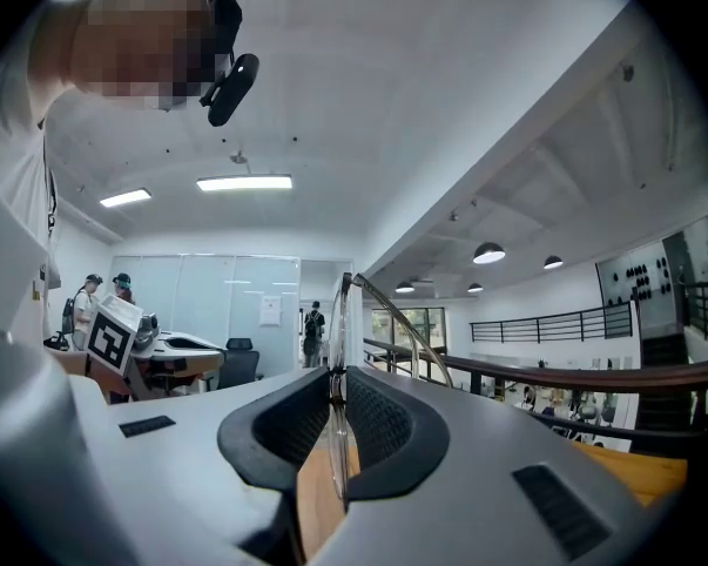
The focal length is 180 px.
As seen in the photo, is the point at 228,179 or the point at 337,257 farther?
the point at 337,257

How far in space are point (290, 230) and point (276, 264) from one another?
2.206ft

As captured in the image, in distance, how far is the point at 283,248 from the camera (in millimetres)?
2873

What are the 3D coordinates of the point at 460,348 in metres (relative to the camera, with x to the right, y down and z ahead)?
(4.586, 2.787, 6.837)

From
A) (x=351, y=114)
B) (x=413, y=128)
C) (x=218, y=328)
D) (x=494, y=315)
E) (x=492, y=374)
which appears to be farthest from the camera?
(x=494, y=315)

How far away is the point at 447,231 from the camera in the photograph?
4.24 meters

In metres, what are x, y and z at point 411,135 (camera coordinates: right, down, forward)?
(0.619, -1.523, 1.494)

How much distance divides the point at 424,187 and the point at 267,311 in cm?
266.8

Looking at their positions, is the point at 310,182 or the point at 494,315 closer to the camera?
the point at 310,182

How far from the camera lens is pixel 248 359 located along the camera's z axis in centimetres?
192.2

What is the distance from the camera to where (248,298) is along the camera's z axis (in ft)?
8.43

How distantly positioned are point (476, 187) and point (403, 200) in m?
0.83

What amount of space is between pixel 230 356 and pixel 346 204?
3.13m

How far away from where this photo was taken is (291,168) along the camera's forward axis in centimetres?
240.7

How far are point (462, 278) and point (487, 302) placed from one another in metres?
1.87

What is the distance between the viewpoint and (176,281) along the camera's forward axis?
228.0cm

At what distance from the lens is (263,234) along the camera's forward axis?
284.1 centimetres

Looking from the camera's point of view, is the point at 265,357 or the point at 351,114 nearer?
the point at 351,114

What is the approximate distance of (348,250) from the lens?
3.12 metres

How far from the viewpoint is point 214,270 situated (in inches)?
98.69

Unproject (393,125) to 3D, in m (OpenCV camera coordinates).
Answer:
(0.527, -1.965, 1.763)

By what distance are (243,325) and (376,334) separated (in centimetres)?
496.2

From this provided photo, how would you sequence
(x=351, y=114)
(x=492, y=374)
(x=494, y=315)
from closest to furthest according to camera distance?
(x=492, y=374), (x=351, y=114), (x=494, y=315)
